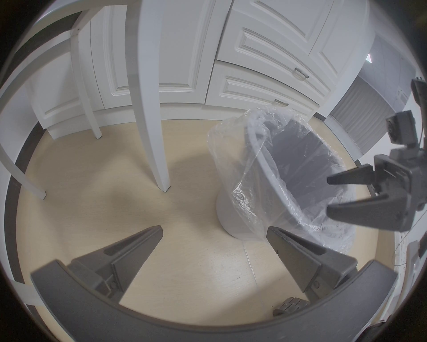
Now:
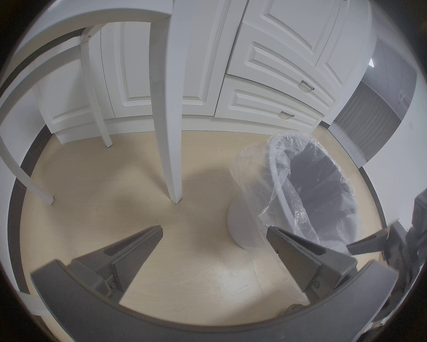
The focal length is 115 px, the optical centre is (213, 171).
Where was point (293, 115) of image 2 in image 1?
[287, 104]
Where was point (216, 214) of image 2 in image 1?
[206, 203]
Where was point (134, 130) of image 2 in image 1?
[124, 121]
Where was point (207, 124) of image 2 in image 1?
[198, 112]
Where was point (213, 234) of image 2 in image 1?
[203, 223]
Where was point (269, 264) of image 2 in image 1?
[263, 254]
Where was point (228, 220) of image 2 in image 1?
[218, 208]
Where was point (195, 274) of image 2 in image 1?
[185, 265]
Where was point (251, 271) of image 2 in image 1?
[244, 262]
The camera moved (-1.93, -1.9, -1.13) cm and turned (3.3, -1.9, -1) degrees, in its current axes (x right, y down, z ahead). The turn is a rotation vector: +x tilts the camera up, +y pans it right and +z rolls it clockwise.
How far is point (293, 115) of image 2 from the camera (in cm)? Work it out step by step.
Match in image 1: (287, 104)
Lens distortion: too large to triangulate
Depth ≈ 52.7 cm
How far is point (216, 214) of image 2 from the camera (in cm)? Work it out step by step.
Match in image 1: (206, 203)
Lens distortion: small
With the camera's turn undone = (206, 203) rotated by (-3.3, 1.9, 1) degrees = (209, 210)
Disparity in x = 209 − 216 = -7 px, too small to triangulate
Depth ≈ 31.9 cm
